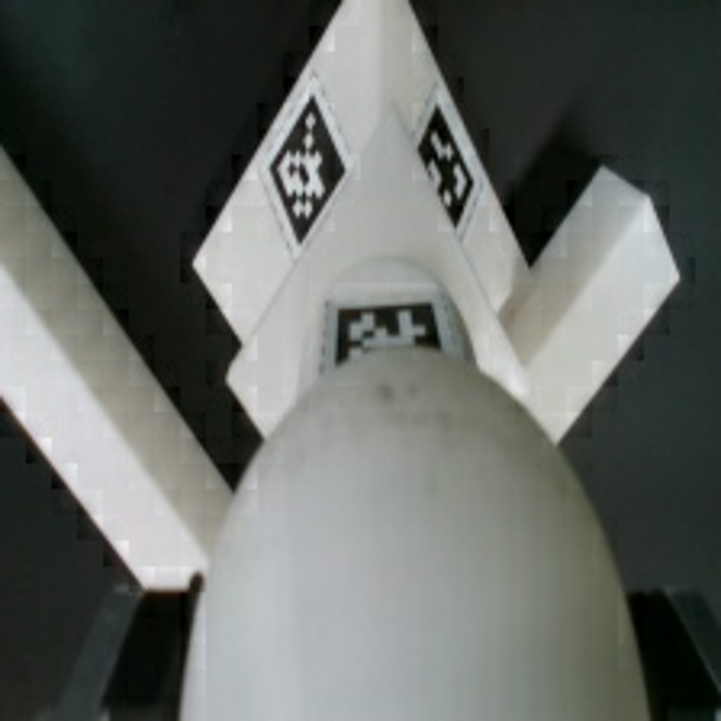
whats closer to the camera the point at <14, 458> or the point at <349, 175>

point at <349, 175>

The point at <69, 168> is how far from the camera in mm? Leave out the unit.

173

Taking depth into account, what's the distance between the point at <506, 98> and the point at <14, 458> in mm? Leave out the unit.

198

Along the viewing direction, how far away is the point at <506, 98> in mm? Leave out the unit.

178

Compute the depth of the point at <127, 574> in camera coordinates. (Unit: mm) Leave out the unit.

208

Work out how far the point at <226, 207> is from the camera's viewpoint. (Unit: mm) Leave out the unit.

171

